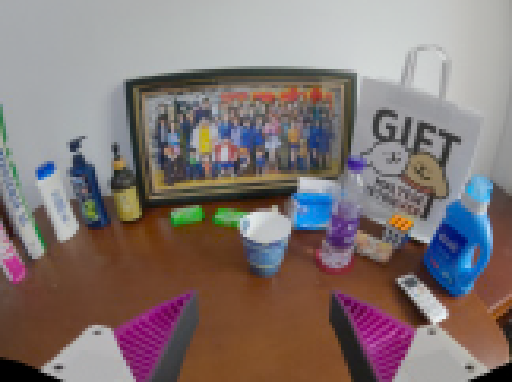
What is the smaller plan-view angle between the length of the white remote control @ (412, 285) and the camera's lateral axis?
70 deg.

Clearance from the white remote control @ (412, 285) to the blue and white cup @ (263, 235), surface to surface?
22.8 cm.

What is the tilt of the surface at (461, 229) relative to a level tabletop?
86 deg.

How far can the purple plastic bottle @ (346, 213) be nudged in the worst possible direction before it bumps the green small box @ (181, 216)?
29.1 cm.

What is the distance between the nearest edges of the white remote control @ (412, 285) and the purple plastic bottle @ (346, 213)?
10.1 cm.

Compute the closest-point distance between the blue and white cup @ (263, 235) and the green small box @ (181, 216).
16.8 cm.

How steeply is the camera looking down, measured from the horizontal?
31 deg.

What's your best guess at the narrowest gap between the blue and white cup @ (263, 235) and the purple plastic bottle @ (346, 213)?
6.5 cm.

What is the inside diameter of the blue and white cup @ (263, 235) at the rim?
8.9 cm.

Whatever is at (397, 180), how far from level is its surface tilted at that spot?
88 deg.

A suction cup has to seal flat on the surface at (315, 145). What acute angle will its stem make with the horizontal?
11 deg.

